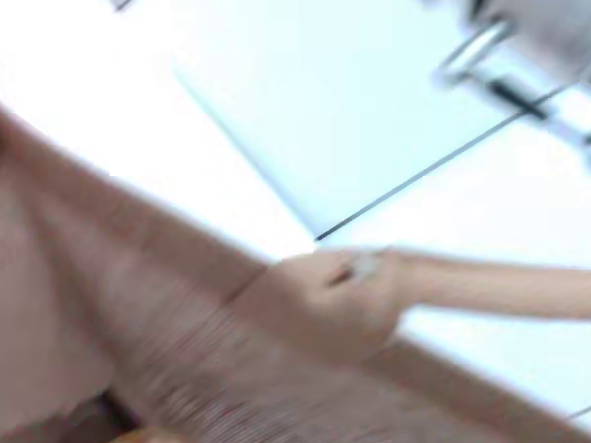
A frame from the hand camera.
> Distance of the spot at x=301, y=122 from camera < 2000mm?
yes
> Is the spot at x=338, y=131 at less than 950mm from the camera?
yes
> Looking at this photo, what's the depth of the spot at x=561, y=189? Answer in a sentence.
It's 660mm away.
